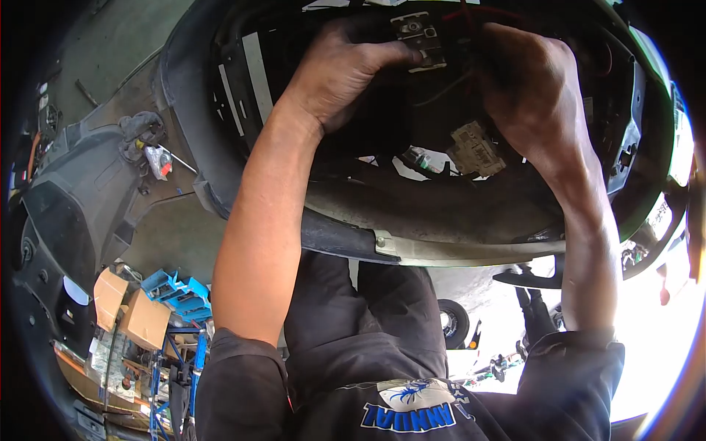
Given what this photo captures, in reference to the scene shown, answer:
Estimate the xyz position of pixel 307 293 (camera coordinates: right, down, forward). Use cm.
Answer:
(-9.9, 13.5, 44.4)

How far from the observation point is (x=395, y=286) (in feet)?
1.634

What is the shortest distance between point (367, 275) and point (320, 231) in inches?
12.65

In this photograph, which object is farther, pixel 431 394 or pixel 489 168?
pixel 489 168

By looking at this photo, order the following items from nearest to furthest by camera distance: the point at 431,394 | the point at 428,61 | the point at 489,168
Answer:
the point at 428,61, the point at 431,394, the point at 489,168

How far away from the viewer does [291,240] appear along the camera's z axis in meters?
0.203

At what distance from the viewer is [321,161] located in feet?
1.253

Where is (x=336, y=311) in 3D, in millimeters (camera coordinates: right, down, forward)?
(-39, 168, 435)

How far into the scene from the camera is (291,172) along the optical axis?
0.580 ft

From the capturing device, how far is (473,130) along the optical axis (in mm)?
235

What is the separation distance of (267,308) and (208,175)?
0.641ft

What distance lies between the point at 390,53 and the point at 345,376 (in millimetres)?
440

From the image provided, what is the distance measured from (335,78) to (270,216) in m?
0.119

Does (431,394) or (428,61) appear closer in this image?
(428,61)

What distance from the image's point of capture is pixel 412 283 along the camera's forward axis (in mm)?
476

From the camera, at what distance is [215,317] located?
19.3 centimetres

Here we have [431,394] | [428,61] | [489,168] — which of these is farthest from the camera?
[489,168]

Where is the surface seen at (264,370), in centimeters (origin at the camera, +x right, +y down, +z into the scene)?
(-9.2, 14.3, 18.2)

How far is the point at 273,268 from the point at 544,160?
233 millimetres

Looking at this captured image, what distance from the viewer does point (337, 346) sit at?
15.01 inches

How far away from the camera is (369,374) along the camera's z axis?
1.114 feet

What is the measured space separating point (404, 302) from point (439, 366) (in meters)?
0.163
